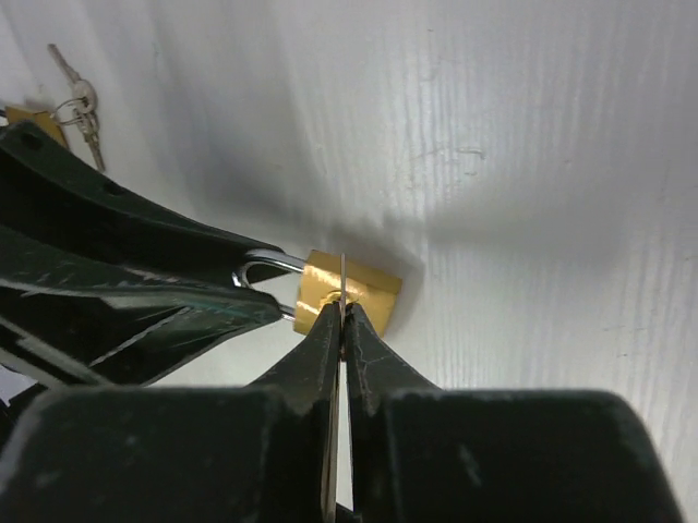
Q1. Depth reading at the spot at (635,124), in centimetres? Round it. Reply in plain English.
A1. Roughly 11 cm.

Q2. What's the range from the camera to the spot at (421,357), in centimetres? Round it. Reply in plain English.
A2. Its depth is about 19 cm.

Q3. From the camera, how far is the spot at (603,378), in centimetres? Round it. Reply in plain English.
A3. That's 15 cm.

